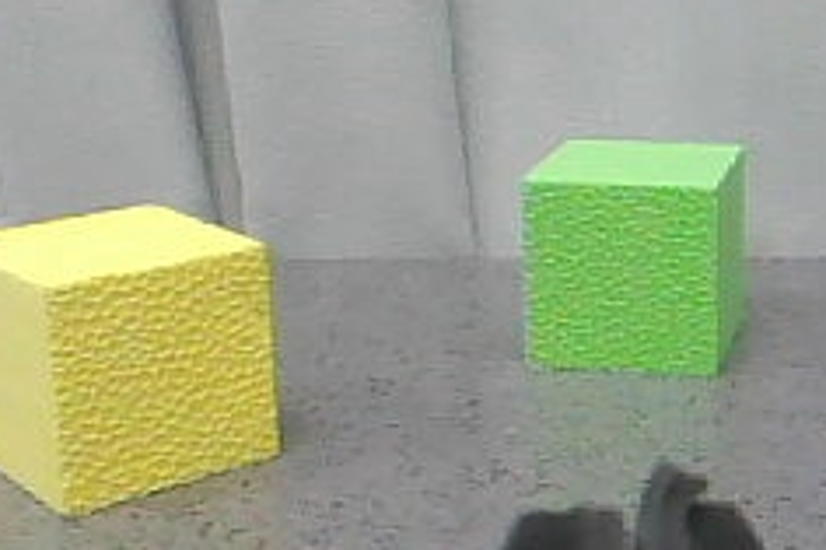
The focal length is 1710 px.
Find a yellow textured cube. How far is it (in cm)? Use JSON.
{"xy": [113, 334], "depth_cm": 42.5}
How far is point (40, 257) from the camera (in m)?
0.44
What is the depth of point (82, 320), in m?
0.42
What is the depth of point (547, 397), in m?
0.51
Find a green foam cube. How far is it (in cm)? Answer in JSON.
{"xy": [635, 225], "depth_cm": 51.5}
